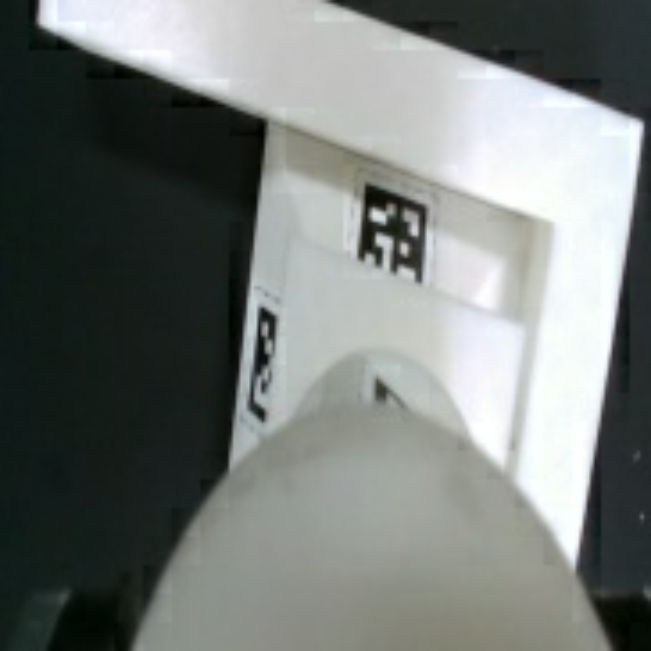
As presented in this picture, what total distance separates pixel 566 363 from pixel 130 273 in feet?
0.474

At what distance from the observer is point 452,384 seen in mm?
135

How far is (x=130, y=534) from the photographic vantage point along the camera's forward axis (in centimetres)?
20.7

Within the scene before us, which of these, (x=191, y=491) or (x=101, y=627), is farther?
(x=191, y=491)

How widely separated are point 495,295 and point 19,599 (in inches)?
7.20

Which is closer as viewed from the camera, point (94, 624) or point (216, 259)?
point (94, 624)

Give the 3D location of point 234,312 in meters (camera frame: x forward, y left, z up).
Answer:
(0.199, 0.032, 0.002)

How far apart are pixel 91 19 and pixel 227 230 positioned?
2.22 inches

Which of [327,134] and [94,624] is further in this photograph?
[327,134]

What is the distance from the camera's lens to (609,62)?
186 mm

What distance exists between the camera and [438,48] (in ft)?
0.524

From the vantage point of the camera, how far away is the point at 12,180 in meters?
0.201

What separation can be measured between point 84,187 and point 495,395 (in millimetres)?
146

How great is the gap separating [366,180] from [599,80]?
3.10 inches

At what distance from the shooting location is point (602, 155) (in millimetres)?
161

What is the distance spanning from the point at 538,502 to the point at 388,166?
73mm

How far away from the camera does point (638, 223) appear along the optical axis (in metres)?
0.189

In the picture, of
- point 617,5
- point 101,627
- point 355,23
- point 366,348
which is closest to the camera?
point 101,627

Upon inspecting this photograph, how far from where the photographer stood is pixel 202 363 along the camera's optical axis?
201 millimetres

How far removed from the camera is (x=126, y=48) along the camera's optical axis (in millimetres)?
164

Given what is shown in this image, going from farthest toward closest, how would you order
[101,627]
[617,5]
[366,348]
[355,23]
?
[617,5], [355,23], [366,348], [101,627]

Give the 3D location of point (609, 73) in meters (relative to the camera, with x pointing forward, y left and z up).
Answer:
(0.186, -0.093, 0.046)

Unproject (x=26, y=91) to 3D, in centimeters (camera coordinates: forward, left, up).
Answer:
(19.8, 10.5, 4.6)
